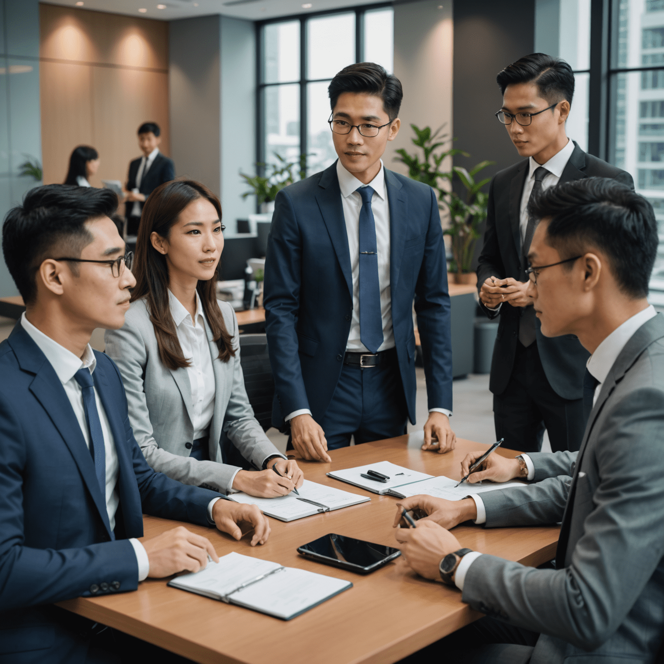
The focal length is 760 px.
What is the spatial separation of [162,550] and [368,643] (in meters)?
0.47

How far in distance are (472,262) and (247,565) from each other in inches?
279

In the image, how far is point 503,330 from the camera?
9.39ft

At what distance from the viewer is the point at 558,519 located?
1800mm

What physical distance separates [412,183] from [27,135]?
670 centimetres

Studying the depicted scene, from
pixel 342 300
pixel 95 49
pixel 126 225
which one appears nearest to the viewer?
pixel 342 300

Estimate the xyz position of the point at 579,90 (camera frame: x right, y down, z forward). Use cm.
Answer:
(271, -264, 830)

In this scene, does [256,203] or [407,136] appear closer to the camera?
[407,136]

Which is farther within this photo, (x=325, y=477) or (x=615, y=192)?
(x=325, y=477)

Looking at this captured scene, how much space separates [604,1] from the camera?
7.85m

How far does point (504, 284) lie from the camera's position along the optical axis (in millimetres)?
2566

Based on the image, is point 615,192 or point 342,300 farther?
point 342,300

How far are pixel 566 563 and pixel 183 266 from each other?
139cm

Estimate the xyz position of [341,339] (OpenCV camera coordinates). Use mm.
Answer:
(31, 26, 2500)

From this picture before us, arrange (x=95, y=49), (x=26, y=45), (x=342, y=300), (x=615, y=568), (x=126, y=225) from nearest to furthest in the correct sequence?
1. (x=615, y=568)
2. (x=342, y=300)
3. (x=26, y=45)
4. (x=126, y=225)
5. (x=95, y=49)

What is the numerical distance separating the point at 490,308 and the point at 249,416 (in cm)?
96

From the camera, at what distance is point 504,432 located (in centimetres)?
289

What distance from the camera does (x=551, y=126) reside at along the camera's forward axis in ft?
8.95

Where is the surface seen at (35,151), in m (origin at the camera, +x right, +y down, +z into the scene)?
(-3.22, -1.96, 8.26)

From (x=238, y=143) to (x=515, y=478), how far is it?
436 inches

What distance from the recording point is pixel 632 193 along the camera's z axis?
4.72 feet

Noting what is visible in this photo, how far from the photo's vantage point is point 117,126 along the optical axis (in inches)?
486

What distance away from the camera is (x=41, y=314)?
1591 millimetres
